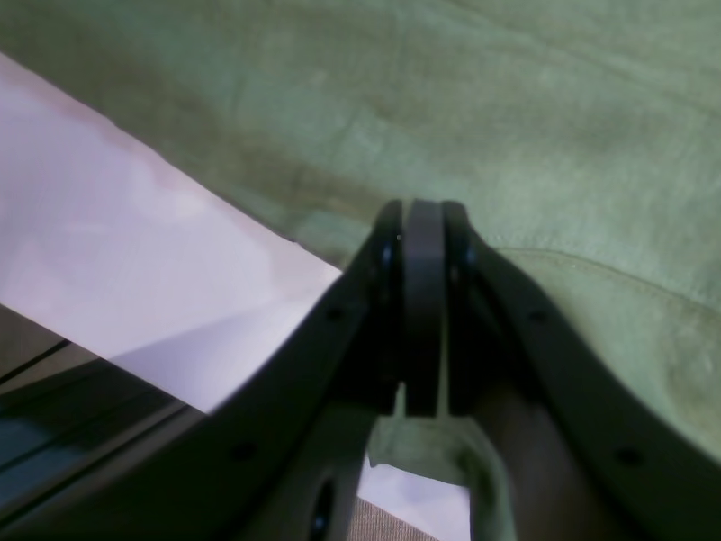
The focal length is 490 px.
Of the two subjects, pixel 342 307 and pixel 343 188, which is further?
pixel 343 188

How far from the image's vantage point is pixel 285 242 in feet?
0.616

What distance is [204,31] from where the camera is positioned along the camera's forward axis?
0.182m

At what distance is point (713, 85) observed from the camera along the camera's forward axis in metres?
0.142

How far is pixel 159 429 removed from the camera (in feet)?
0.968

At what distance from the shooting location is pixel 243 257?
0.633 feet

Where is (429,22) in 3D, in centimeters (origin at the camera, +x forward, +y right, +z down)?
(16.3, 2.4, -8.2)

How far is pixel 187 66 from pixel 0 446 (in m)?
0.190

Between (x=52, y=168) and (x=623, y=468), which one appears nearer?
(x=623, y=468)

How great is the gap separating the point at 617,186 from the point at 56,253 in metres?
0.212

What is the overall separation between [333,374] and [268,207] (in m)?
0.123

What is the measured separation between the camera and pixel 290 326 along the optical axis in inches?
7.56

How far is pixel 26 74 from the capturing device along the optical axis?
20.3 cm

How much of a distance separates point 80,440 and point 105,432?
12mm

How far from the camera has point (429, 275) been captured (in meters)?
0.093

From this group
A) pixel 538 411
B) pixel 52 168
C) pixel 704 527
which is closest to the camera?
pixel 704 527

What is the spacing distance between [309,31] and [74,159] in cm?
10.3

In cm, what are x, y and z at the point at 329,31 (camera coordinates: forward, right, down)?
(17.2, -0.9, -8.1)

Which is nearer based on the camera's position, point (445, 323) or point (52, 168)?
point (445, 323)

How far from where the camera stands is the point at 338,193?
178 mm

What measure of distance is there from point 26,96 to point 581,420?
0.743 ft

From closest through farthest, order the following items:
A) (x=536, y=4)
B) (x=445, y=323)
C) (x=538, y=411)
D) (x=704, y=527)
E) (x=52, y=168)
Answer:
(x=704, y=527) < (x=538, y=411) < (x=445, y=323) < (x=536, y=4) < (x=52, y=168)

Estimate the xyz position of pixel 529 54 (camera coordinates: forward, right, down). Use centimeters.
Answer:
(15.5, 5.5, -7.0)
